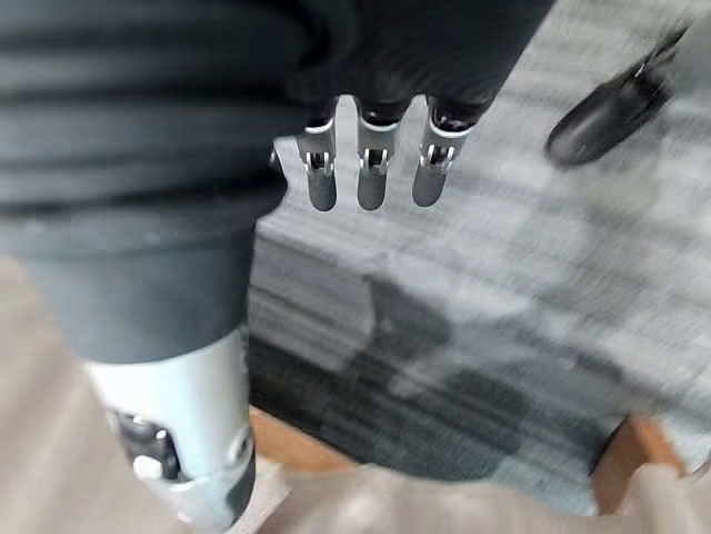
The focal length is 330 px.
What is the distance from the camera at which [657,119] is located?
390mm

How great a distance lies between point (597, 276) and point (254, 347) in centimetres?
57.0

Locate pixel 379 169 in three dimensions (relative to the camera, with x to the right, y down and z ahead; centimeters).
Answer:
(1.7, -5.5, 16.9)

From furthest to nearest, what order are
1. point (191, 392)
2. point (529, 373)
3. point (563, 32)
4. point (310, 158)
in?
point (529, 373)
point (563, 32)
point (310, 158)
point (191, 392)

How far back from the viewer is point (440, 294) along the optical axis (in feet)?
1.695

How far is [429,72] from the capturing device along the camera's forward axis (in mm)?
66

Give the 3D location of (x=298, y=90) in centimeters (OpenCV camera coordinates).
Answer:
(-0.8, -3.1, 5.4)

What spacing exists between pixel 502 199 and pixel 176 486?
49.2 centimetres

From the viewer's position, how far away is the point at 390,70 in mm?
64

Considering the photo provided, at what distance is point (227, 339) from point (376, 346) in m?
0.519

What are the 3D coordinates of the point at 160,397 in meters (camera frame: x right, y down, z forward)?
(-0.034, 0.021, 0.061)

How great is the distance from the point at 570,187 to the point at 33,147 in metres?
0.526

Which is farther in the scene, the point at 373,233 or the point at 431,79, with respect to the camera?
the point at 373,233

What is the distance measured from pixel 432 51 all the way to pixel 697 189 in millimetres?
532

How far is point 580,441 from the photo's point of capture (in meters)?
0.499

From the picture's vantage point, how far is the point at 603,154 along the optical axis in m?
0.412

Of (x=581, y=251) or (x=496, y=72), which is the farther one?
(x=581, y=251)

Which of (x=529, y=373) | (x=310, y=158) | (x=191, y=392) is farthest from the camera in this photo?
(x=529, y=373)

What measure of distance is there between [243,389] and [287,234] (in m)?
0.526

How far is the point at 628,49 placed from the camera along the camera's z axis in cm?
37.9

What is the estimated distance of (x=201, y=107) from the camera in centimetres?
4.4

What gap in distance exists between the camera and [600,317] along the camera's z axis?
45.8 cm
